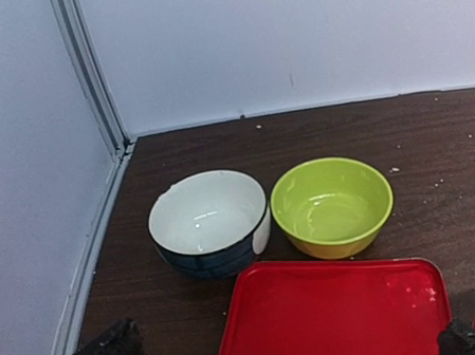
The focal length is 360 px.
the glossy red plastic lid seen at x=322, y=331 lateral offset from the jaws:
right 26 mm
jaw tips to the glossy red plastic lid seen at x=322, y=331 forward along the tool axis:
128 mm
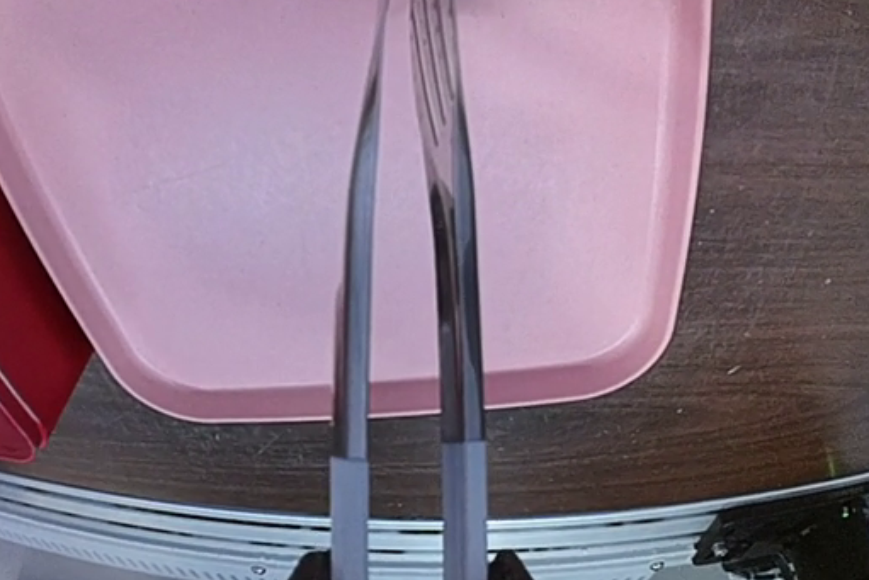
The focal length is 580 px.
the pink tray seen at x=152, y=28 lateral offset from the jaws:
left 72 mm
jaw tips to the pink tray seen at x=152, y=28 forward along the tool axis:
96 mm
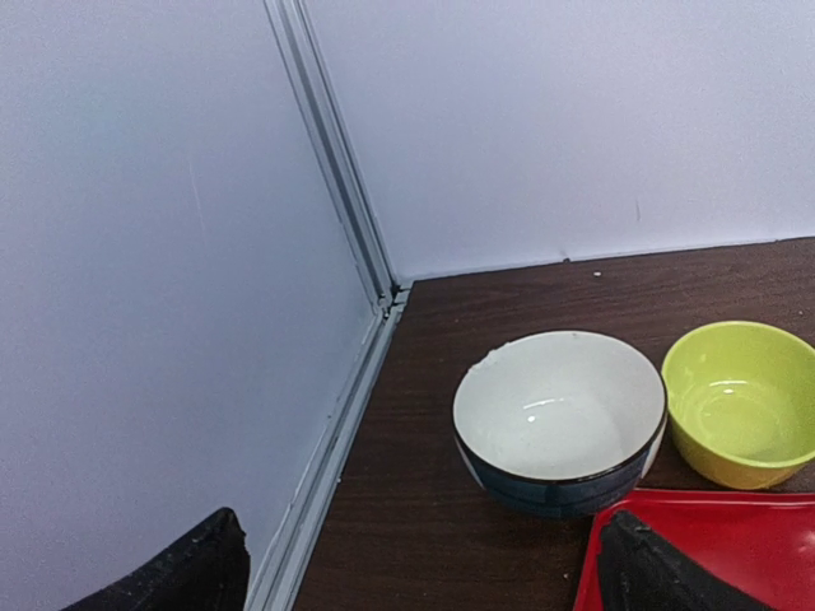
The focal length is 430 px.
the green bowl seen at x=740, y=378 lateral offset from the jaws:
right 216 mm
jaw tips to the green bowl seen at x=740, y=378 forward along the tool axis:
134 mm
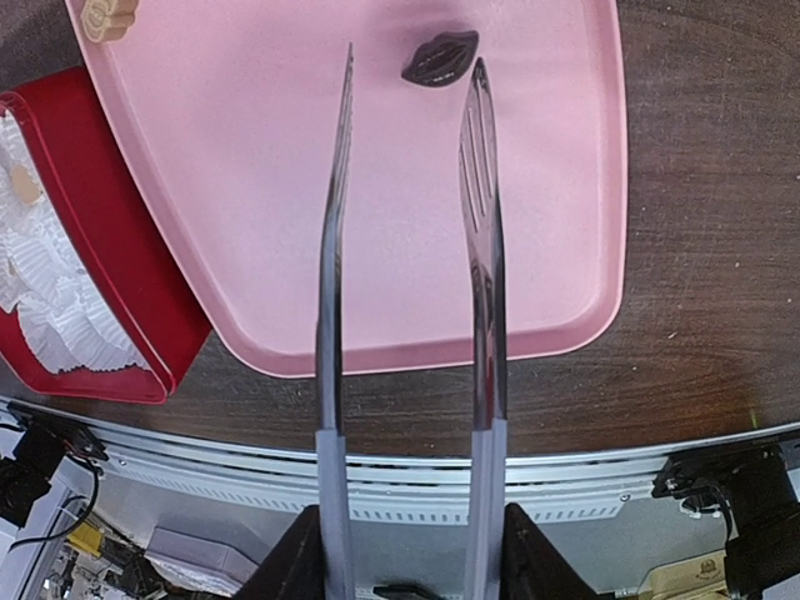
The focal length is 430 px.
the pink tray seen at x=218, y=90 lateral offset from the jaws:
left 84 mm
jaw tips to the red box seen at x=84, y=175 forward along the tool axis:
96 mm
